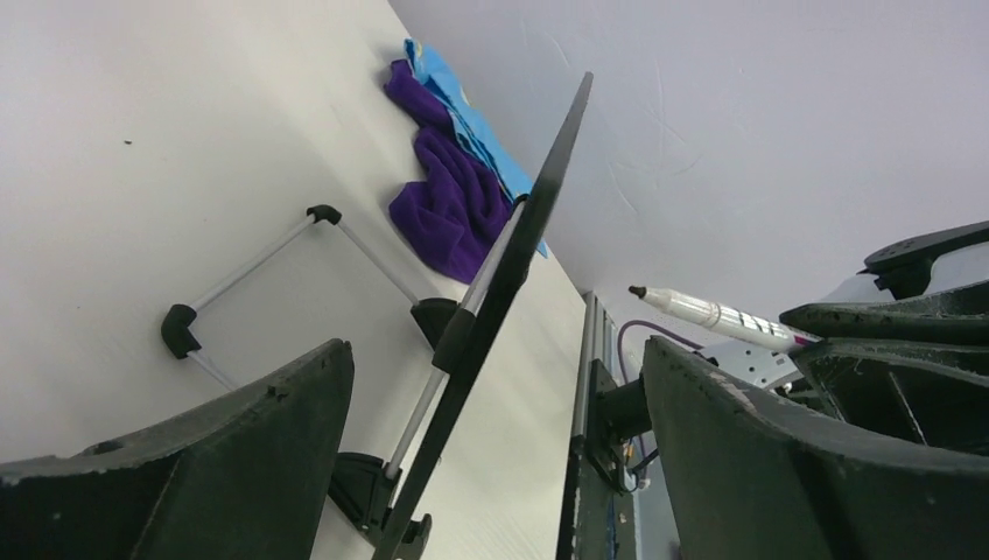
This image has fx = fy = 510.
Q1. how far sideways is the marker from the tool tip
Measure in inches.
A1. Right 3 inches.

